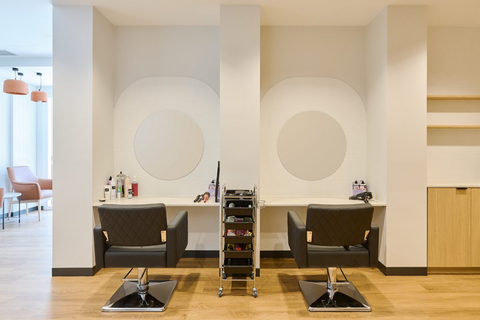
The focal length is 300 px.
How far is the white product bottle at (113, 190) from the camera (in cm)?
320.3
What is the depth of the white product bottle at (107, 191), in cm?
315.8
